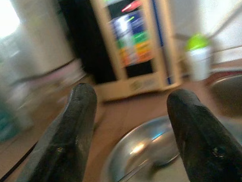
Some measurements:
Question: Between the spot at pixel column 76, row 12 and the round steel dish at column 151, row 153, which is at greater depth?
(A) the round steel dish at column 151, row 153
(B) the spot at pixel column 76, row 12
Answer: (B)

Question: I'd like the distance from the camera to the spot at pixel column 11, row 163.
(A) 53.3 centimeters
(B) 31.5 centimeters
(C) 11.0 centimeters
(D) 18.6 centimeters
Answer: (B)

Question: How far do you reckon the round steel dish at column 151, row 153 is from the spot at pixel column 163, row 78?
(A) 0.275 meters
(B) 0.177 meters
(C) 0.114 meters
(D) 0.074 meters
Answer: (B)

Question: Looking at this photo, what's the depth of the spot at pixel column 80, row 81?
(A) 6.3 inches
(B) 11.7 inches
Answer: (B)

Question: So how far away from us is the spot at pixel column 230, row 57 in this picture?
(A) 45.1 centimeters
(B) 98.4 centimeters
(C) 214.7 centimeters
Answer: (A)

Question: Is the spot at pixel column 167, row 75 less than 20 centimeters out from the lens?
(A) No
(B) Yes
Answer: (A)

